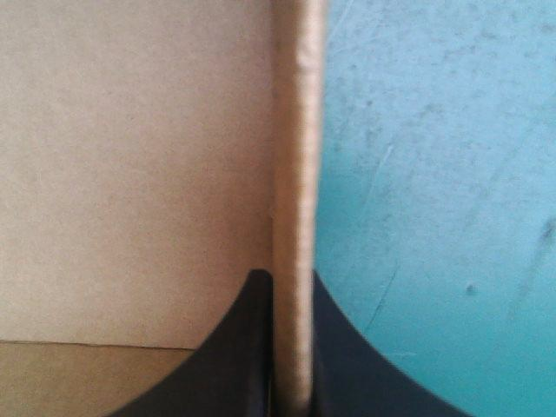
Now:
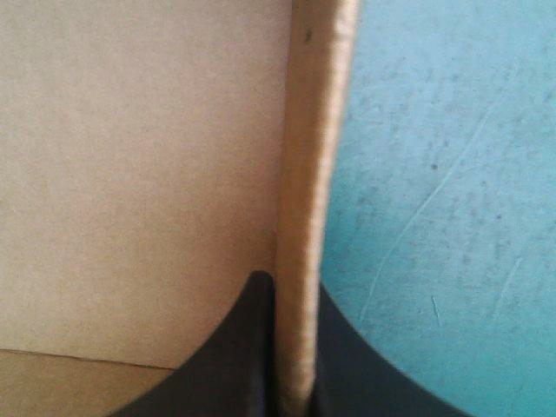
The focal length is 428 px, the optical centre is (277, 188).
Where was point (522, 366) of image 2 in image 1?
[394, 249]
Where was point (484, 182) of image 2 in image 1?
[352, 65]
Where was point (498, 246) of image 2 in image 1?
[367, 131]
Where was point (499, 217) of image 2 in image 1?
[367, 101]
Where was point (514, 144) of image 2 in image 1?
[381, 24]
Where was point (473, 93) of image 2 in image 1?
out of view
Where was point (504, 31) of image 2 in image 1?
out of view
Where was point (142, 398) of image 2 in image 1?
on the gripper
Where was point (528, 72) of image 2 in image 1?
out of view
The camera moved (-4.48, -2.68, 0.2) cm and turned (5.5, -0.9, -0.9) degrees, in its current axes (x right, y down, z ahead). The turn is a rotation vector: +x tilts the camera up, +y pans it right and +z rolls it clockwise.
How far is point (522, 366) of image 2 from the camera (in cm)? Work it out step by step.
Match in image 1: (394, 249)
Lens distortion: small
With the camera's turn undone = (394, 249) rotated by (-5.5, 0.9, 0.9) degrees = (402, 294)
Parallax in x = 402 - 522 = -120 px
Pixels from centre = 402 - 277 = 125 px
Depth = (focal length * move right - pixels from centre * move ahead) / parallax = (428 * (-4.48) - 125 * 0.2) / (-120) = (-1917.44 - 25) / (-120) = -1942.44 / (-120) = 16.2 cm
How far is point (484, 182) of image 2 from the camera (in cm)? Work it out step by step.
Match in image 1: (352, 65)
Lens distortion: small
With the camera's turn undone = (352, 65) rotated by (-5.5, 0.9, 0.9) degrees = (359, 109)
Parallax in x = 359 - 484 = -125 px
Pixels from centre = 359 - 277 = 82 px
Depth = (focal length * move right - pixels from centre * move ahead) / parallax = (428 * (-4.48) - 82 * 0.2) / (-125) = (-1917.44 - 16.4) / (-125) = -1933.84 / (-125) = 15.5 cm
